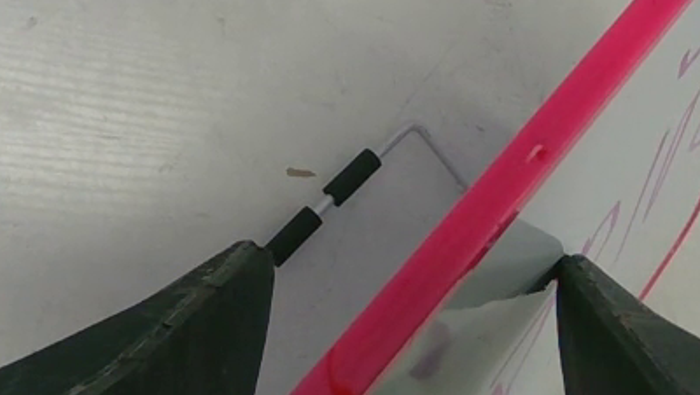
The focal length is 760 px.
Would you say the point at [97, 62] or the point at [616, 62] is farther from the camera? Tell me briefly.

The farther one is the point at [97, 62].

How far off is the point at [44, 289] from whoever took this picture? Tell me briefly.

Close to 291 mm.

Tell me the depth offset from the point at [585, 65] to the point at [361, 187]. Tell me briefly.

About 232 mm further away.

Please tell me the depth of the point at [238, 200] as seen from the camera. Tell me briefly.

It's about 316 mm away.

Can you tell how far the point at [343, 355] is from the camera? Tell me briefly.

87 mm, roughly.

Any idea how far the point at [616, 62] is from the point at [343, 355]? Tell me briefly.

54 mm or so.

